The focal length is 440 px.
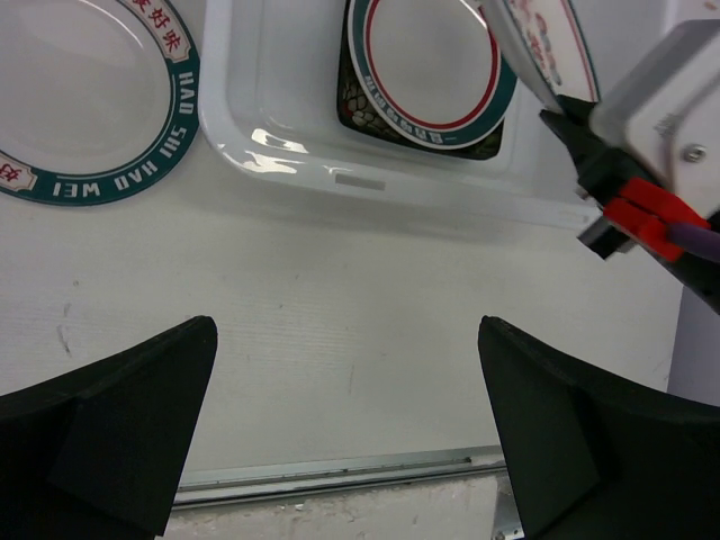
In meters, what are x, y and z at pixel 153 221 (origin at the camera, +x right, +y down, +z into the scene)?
(-0.180, -0.047, 0.375)

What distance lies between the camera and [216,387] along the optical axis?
0.411m

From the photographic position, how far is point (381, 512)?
0.495 metres

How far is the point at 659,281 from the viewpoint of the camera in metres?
0.672

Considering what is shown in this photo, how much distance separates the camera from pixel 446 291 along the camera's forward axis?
1.669 ft

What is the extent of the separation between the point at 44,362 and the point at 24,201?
12.9 cm

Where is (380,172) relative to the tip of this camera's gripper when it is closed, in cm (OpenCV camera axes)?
(1.8, -8.7, 15.3)

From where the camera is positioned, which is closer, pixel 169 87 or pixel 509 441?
pixel 509 441

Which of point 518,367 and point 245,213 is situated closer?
point 518,367

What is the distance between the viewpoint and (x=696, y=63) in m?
0.173

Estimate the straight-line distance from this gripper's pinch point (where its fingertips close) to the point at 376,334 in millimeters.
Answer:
331

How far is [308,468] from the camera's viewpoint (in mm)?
459

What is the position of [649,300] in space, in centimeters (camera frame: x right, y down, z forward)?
(43.9, 3.8, 66.6)

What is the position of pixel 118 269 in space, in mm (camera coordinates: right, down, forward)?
(-206, -5, 369)

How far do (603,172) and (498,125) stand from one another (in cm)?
29.7

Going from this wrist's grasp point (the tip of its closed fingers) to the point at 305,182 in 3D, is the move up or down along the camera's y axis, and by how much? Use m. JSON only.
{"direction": "up", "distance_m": 0.076}

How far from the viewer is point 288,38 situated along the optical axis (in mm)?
404

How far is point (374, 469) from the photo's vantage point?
1.613 feet

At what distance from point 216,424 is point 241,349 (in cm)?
7.5

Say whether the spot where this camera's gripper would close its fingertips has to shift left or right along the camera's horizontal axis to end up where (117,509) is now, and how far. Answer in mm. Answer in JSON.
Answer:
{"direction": "left", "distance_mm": 45}

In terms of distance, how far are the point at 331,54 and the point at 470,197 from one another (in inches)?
8.19

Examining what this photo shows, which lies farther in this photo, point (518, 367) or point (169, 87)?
point (169, 87)

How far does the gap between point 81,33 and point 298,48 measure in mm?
175

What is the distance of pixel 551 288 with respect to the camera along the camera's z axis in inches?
22.75

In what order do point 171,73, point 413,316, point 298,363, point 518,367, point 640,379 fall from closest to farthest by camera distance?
point 518,367
point 171,73
point 298,363
point 413,316
point 640,379

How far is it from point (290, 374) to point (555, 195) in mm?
398

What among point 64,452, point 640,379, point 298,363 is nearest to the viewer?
point 64,452
